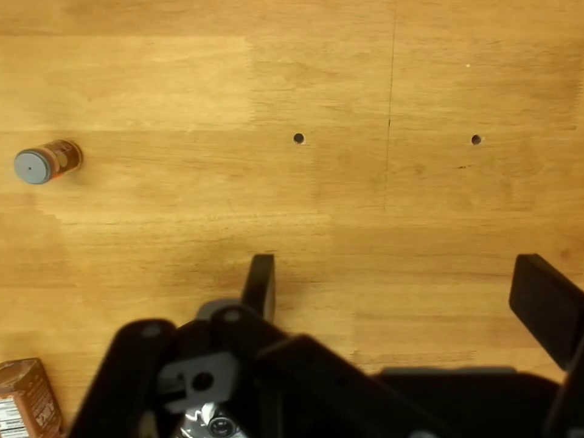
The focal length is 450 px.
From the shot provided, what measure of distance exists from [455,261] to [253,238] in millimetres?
200

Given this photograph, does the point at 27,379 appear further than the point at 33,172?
Yes

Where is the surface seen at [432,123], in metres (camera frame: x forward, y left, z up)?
(0.391, -0.125, 0.085)

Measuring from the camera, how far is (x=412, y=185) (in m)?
0.41

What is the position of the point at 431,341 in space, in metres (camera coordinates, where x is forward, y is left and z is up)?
(0.463, -0.147, -0.129)

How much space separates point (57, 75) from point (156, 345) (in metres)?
0.36

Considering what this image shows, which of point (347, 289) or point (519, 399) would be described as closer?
point (519, 399)

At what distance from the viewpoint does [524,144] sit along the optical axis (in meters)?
0.39

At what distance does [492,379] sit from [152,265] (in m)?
0.39

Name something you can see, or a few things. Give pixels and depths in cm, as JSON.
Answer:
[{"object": "lid", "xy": [204, 420], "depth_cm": 40.3}, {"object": "small bottle", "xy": [49, 162], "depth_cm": 36.1}]

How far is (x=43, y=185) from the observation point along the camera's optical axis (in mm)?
422

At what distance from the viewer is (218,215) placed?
0.42m

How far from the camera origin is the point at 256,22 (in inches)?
14.59

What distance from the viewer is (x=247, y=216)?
425 millimetres

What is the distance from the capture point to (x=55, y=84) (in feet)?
1.29

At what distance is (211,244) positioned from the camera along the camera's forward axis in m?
0.43

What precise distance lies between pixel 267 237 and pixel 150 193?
4.52 inches

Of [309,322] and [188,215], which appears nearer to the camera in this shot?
[188,215]
